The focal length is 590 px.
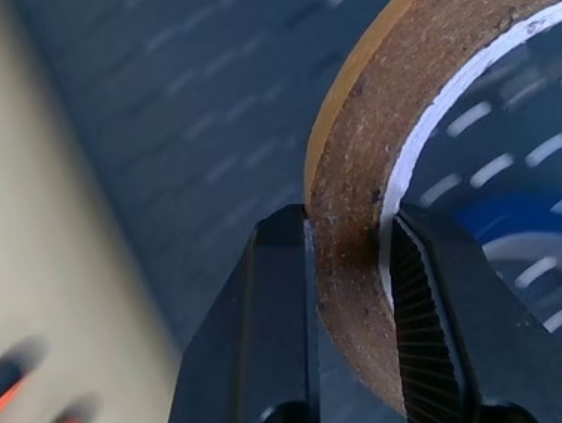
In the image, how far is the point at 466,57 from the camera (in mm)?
86

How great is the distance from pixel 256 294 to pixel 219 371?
0.011 metres

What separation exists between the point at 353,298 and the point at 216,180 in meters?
0.145

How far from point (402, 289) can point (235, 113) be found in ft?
0.476

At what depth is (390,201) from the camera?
0.094 m

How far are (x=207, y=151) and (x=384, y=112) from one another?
153 millimetres

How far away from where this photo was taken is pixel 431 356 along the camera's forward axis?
71 millimetres

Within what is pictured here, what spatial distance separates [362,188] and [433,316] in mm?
26

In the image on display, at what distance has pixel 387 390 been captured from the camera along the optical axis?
0.111m

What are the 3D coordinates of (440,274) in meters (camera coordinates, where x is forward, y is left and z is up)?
(0.074, -0.020, -0.008)

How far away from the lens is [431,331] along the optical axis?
72 mm

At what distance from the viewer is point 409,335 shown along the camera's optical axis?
8.3cm

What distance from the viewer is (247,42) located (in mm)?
209

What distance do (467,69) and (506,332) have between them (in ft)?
0.134

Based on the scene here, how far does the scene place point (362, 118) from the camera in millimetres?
88

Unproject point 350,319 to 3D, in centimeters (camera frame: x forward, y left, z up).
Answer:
(10.5, -1.2, -1.9)

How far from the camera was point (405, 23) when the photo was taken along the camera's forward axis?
0.273ft

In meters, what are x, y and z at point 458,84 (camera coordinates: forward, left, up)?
(0.088, -0.027, 0.019)
